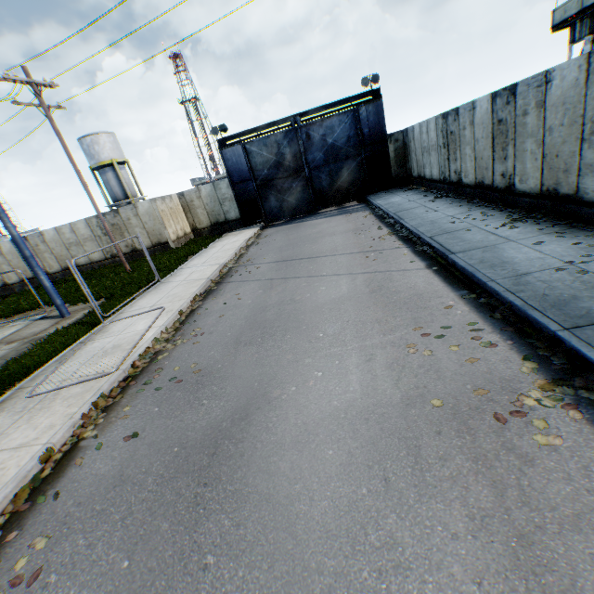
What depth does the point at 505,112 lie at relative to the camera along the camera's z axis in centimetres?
877

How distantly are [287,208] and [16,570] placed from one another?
21.1 meters

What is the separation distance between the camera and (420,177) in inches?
691

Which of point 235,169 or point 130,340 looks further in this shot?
point 235,169

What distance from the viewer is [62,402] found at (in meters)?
5.76

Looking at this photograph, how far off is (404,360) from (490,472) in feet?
6.23

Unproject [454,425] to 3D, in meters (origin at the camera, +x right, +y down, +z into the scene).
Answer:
(1.79, 1.46, 3.37)

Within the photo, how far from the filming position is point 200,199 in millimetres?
21938

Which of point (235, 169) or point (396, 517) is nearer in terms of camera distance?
point (396, 517)

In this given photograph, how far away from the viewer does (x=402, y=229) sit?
36.9ft

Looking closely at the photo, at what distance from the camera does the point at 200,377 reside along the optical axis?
5656mm

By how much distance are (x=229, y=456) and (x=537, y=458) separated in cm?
335

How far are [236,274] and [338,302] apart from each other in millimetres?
5868

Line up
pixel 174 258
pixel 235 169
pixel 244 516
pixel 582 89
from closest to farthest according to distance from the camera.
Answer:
1. pixel 244 516
2. pixel 582 89
3. pixel 174 258
4. pixel 235 169

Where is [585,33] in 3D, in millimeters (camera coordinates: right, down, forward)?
(14615, -13344, 15062)

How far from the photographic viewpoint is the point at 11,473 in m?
4.28

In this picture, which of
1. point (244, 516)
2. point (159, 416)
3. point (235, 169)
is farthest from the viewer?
point (235, 169)

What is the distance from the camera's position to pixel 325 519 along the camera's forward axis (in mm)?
2838

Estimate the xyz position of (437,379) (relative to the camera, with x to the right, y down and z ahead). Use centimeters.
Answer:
(193, 112, 407)

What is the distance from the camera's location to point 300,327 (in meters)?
6.43

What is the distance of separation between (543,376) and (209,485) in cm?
426

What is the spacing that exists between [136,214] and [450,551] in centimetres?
2194

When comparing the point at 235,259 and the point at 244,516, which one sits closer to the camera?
the point at 244,516
